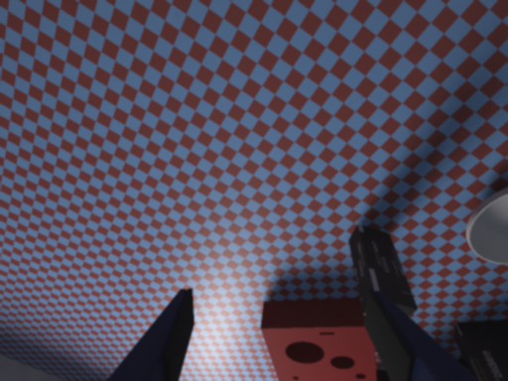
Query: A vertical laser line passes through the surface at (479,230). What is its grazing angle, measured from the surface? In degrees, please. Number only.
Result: 62
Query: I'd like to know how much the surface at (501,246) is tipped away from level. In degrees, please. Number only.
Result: 36
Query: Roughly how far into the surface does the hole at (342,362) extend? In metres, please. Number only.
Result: 0.016
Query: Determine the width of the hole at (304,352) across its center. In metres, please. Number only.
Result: 0.054
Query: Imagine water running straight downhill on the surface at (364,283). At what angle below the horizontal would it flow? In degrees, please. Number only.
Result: 90
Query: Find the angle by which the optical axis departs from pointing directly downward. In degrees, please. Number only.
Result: 33
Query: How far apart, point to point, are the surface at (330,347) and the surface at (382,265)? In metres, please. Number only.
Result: 0.177
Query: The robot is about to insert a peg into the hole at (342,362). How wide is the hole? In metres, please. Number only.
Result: 0.033
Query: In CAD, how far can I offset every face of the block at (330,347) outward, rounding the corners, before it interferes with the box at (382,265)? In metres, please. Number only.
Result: 0.088
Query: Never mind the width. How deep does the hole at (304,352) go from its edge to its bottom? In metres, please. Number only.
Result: 0.022
